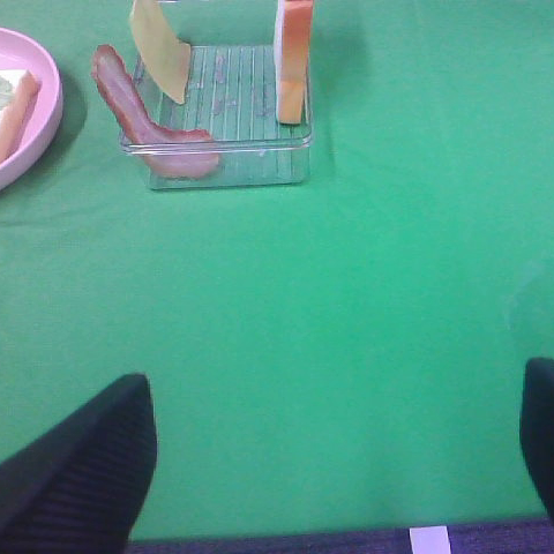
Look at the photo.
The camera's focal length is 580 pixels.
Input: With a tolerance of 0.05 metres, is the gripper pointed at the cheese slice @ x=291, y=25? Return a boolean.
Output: False
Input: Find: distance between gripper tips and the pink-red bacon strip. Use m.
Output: 0.338
